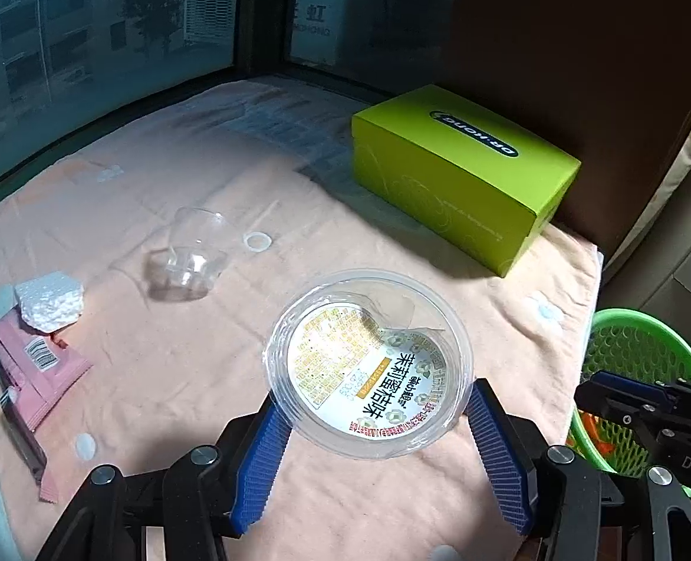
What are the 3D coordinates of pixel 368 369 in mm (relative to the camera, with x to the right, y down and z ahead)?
(7, 30, 120)

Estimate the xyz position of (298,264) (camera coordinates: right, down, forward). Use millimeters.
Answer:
(-41, -14, 315)

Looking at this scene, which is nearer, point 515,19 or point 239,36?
point 515,19

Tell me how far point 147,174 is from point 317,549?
43.7 cm

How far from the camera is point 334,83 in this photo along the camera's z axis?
0.635 metres

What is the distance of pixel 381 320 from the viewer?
0.421ft

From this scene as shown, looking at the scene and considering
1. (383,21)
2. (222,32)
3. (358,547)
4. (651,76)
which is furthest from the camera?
(383,21)

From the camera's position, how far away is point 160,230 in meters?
0.332

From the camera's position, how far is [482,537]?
0.172 metres

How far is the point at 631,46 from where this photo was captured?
224 mm

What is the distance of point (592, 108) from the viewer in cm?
29.6

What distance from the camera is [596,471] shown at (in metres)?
0.060

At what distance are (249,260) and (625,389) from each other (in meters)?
0.305

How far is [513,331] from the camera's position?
0.281 metres

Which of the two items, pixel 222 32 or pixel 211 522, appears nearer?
pixel 211 522

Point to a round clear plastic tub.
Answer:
(367, 358)

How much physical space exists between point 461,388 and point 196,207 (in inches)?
13.22

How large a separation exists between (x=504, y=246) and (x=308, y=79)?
0.567m
